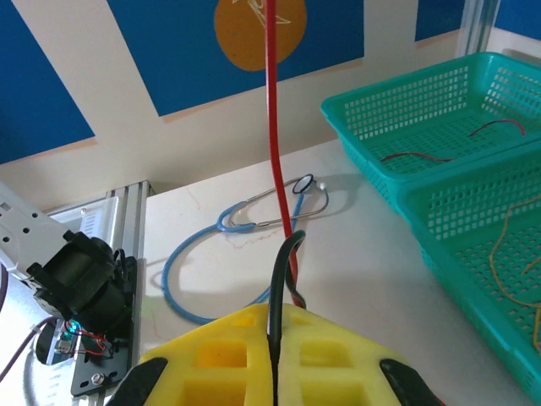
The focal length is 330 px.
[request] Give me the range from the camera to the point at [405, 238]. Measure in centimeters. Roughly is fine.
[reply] Estimated at 47 centimeters.
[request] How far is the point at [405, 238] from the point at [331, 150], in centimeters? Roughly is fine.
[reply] I'd say 25 centimeters.
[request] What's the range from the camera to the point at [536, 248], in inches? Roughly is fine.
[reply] The depth is 16 inches.
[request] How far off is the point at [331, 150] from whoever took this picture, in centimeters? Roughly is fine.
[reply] I'd say 66 centimeters.
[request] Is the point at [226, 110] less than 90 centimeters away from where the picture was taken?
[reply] Yes.
